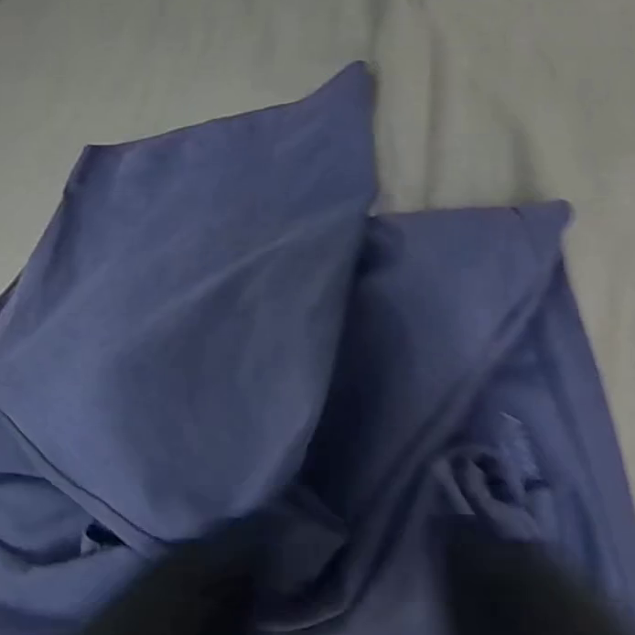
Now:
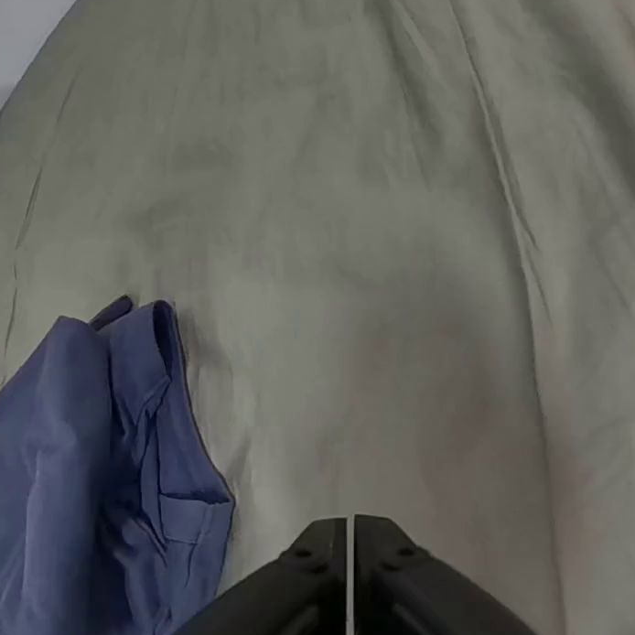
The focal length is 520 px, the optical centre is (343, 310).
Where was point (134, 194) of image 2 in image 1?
[14, 190]
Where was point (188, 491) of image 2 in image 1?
moved
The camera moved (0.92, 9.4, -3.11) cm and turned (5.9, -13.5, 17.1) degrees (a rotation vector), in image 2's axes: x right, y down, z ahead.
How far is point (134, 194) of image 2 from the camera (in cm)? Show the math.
Match in image 1: (14, 190)
Lens distortion: too large to triangulate
Depth ≈ 35.6 cm
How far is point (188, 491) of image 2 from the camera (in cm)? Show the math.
Match in image 1: it moved, so can't triangulate
Depth ≈ 22.5 cm
